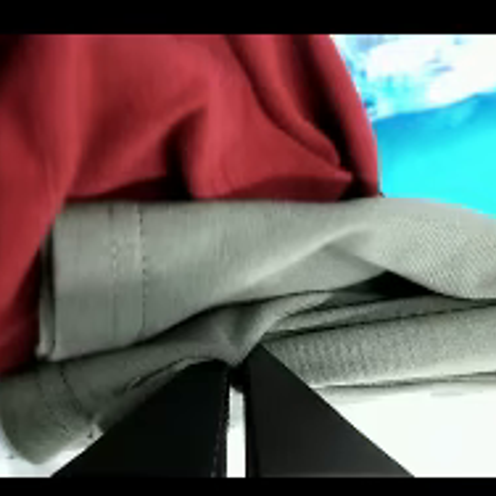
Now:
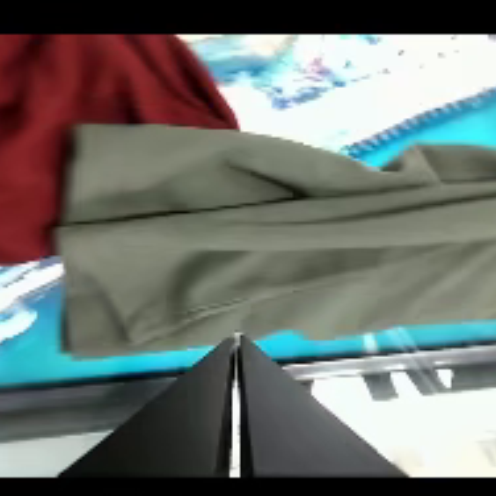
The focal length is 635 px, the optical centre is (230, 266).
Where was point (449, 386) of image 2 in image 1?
out of view
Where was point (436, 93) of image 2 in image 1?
out of view
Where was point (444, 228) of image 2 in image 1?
out of view
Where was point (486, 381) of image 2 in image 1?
out of view
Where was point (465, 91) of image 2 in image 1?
out of view
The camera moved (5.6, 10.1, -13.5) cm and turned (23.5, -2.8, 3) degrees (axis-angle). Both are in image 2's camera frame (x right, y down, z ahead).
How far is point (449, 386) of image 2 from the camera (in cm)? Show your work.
Same point in image 1: out of view, so can't triangulate
Depth ≈ 41.8 cm
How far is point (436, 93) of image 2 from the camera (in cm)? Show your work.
Same point in image 1: out of view, so can't triangulate
Depth ≈ 33.1 cm
